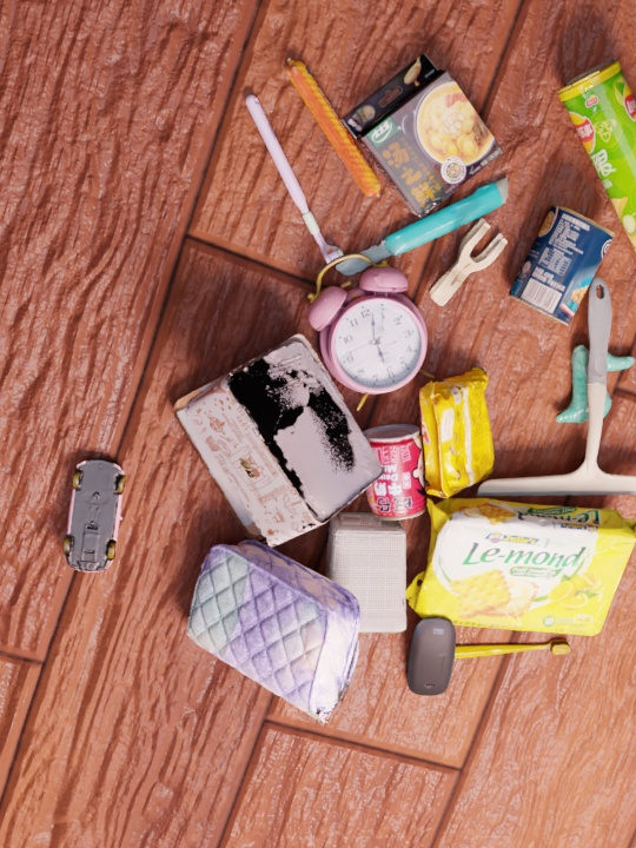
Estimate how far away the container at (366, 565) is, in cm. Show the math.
Edges: (366, 512), (366, 633)
Actual size ≈ 13.3 cm
Size in the image = 633 - 512 = 121 px
Focal length ≈ 1080 px
Distance = focal length * actual size / size in the image = 1080 * 13.3 / 121 = 118.7 cm
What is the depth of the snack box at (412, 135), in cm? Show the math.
Edges: (384, 83), (461, 184)
Actual size ≈ 13.1 cm
Size in the image = sqrt((461 - 384)^2 + (184 - 83)^2) = 127 px
Distance = focal length * actual size / size in the image = 1080 * 13.1 / 127 = 111.4 cm
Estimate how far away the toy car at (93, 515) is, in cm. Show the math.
Edges: (100, 459), (86, 572)
Actual size ≈ 12.2 cm
Size in the image = sqrt((100 - 86)^2 + (572 - 459)^2) = 114 px
Distance = focal length * actual size / size in the image = 1080 * 12.2 / 114 = 115.6 cm
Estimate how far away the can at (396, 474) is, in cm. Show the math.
Edges: (391, 423), (397, 520)
Actual size ≈ 10.6 cm
Size in the image = sqrt((397 - 391)^2 + (520 - 423)^2) = 97 px
Distance = focal length * actual size / size in the image = 1080 * 10.6 / 97 = 118.0 cm
